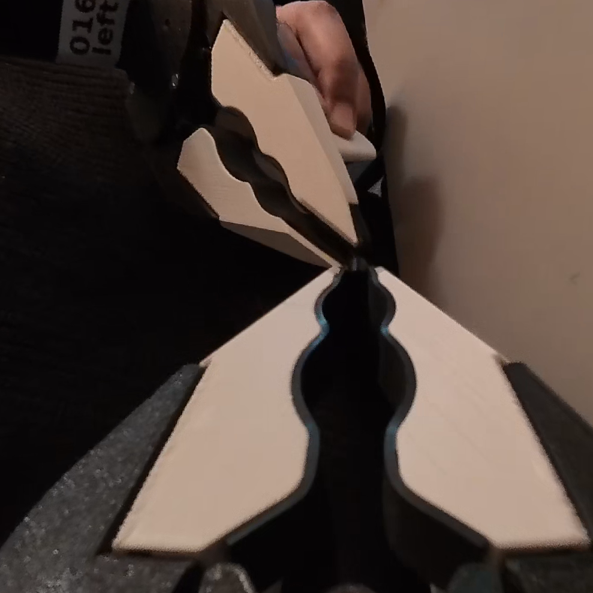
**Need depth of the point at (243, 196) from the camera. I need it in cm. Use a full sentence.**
The distance from the camera to the point at (243, 196) is 18.8 centimetres.

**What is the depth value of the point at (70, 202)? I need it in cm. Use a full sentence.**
The distance from the camera to the point at (70, 202) is 24.5 centimetres.

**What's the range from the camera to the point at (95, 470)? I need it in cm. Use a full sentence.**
The range from the camera to the point at (95, 470) is 7.8 centimetres.

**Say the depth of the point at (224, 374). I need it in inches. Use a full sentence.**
The point at (224, 374) appears at a camera distance of 3.8 inches.

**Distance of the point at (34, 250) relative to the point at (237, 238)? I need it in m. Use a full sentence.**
Measured in 3D, the distance from the point at (237, 238) to the point at (34, 250) is 0.088 metres.

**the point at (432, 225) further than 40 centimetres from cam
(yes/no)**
no

